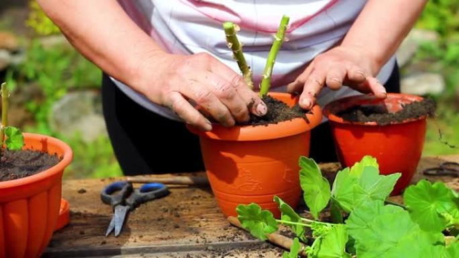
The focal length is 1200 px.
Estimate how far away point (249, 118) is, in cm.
147.8
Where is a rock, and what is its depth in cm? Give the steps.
Pixel: (78, 115)
Opposite edges: (49, 114), (103, 117)
Size in the image = √((103 − 49)² + (117 − 114)²) = 54 px
True size ≈ 14.3 cm
Depth = focal length × true size / size in the image = 1200 × 14.3 / 54 = 317.8 cm
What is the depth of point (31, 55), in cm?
351.3
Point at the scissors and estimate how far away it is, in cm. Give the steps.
Pixel: (128, 200)
Opposite edges: (105, 233), (160, 183)
Size in the image = √((160 − 105)² + (233 − 183)²) = 74 px
True size ≈ 10.0 cm
Depth = focal length × true size / size in the image = 1200 × 10.0 / 74 = 162.2 cm
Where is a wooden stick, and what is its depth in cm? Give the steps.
Pixel: (170, 179)
Opposite edges: (127, 178), (208, 181)
Size in the image = √((208 − 127)² + (181 − 178)²) = 81 px
True size ≈ 11.3 cm
Depth = focal length × true size / size in the image = 1200 × 11.3 / 81 = 167.4 cm
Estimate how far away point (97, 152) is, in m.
3.04
